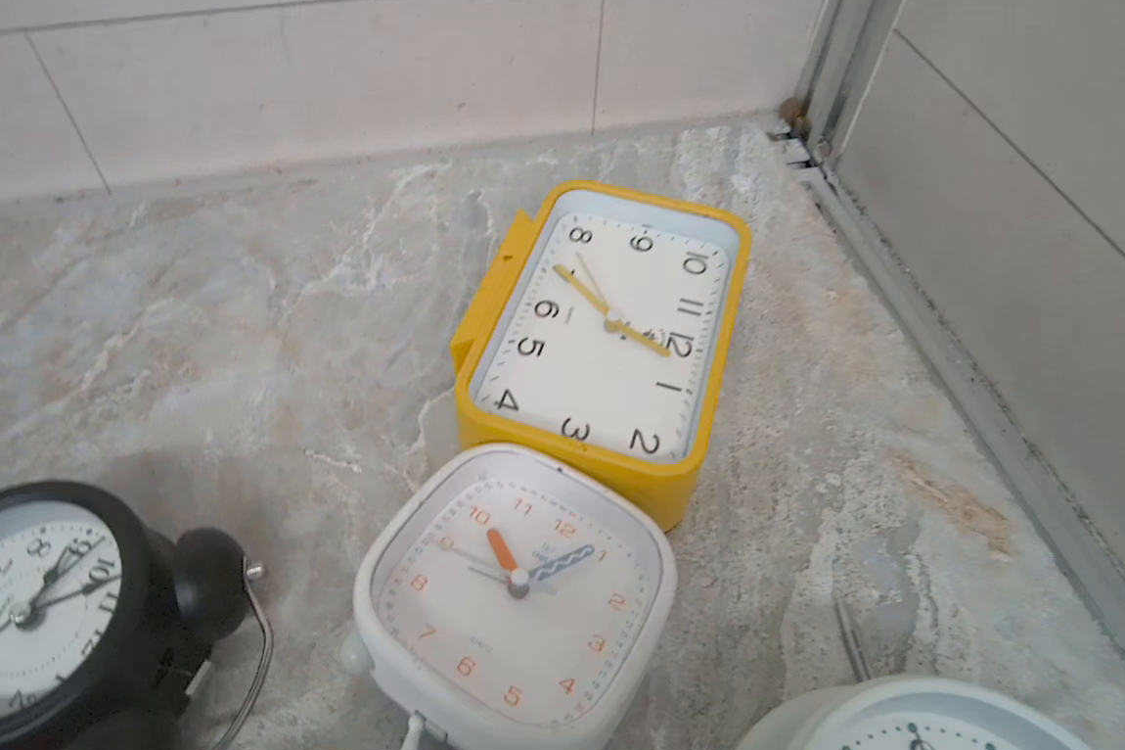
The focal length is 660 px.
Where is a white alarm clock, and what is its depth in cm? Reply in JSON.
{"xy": [513, 588], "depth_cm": 21.3}
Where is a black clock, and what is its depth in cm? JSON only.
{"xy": [43, 621], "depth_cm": 19.9}
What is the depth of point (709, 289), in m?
0.310
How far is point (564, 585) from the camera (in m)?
0.217
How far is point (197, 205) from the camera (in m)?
0.394
